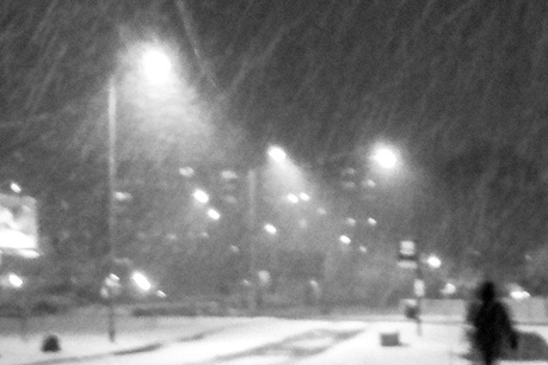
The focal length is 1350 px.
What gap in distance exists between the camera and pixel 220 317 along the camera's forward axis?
218 ft

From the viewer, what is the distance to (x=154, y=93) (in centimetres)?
6442

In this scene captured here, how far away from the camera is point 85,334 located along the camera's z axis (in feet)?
159

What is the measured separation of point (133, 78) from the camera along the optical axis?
51797 millimetres

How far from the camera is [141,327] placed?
5398cm

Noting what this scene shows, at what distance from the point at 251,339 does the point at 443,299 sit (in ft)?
118

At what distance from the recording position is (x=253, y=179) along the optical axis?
62.0 meters

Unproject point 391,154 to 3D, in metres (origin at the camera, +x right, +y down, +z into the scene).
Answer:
(4.07, -0.97, 46.92)

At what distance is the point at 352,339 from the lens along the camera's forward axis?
1685 inches

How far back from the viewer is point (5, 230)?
45198mm

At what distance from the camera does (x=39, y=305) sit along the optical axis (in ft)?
222

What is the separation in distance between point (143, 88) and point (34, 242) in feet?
48.6

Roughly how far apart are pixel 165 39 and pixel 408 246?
1843cm

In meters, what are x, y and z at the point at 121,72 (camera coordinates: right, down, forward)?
(-4.80, -3.50, 43.25)

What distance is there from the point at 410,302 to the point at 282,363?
28.3m

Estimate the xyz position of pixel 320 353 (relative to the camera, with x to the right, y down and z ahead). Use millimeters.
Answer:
(1188, 4327, 34418)
